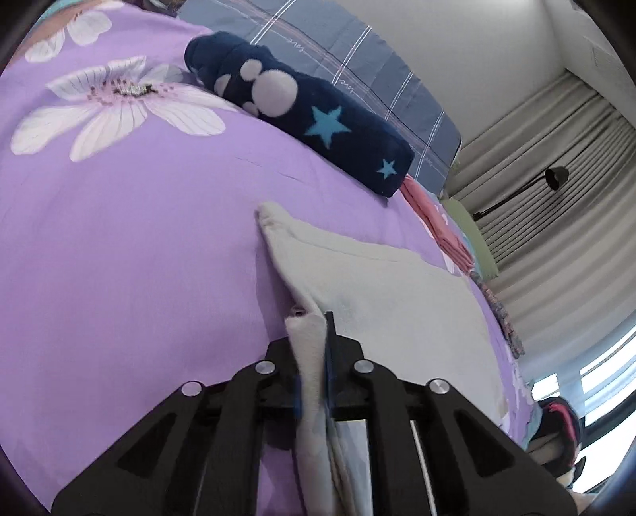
estimated 3D distance, the pink cloth at <437, 226> to the purple flowered bedsheet at <138, 238>: 475 mm
farther item, the spot at pixel <351, 289> vs the purple flowered bedsheet at <138, 238>: the spot at pixel <351, 289>
viewer distance to the small white garment at <381, 285>: 187 mm
the pink cloth at <437, 226> z-depth: 438 mm
